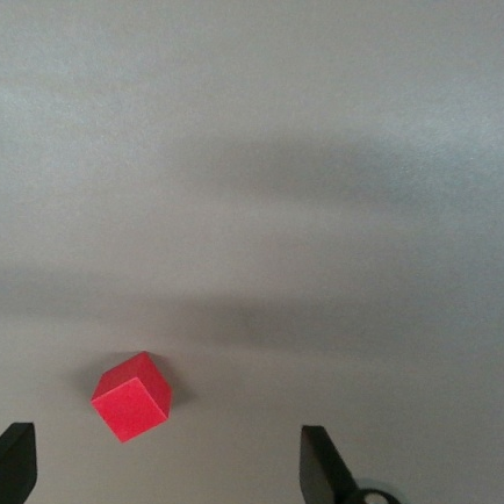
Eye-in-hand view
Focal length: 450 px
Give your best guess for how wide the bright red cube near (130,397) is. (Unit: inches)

Approximately 1.7 inches

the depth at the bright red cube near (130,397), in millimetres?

Approximately 261 millimetres

